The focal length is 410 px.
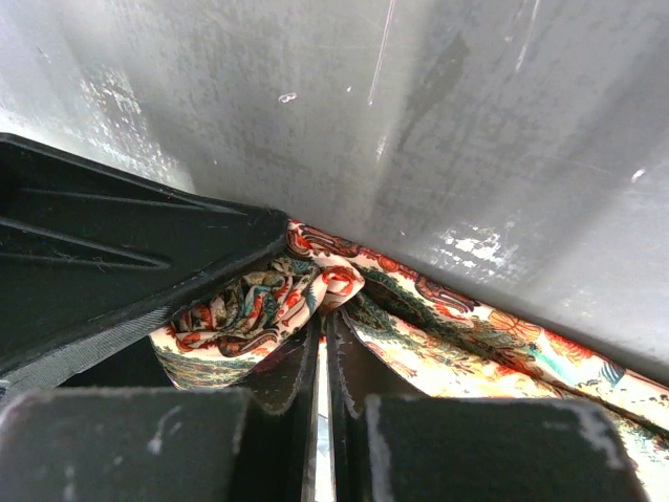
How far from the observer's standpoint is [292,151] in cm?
10.2

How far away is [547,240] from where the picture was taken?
3.50 inches

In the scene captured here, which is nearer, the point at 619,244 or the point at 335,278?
the point at 619,244

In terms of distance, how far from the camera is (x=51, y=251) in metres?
0.10

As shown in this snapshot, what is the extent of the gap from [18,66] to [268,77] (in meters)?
0.09

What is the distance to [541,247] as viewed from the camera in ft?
0.30

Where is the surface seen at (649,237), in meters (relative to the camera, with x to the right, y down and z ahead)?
(0.060, -0.003, 0.078)

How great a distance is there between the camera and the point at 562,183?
77mm

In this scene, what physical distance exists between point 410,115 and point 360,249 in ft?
0.16

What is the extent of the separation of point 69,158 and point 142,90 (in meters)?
0.03

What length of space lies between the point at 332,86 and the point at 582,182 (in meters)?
0.05

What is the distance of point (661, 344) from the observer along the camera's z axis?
0.10m

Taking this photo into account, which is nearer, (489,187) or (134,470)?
(134,470)

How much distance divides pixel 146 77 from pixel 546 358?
13.0cm

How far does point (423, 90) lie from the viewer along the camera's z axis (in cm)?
7.5

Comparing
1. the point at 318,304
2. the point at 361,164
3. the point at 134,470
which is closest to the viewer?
the point at 134,470

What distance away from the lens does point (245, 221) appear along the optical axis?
0.12m

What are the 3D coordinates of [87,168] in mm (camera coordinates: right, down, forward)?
(-66, -22, 109)

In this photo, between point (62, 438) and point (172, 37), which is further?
point (172, 37)

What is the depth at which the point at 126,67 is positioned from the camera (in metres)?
0.10

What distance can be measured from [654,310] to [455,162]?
5.7 cm

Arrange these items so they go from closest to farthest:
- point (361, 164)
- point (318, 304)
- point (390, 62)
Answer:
point (390, 62)
point (361, 164)
point (318, 304)

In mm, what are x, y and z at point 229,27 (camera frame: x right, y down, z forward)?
(-21, -45, 82)
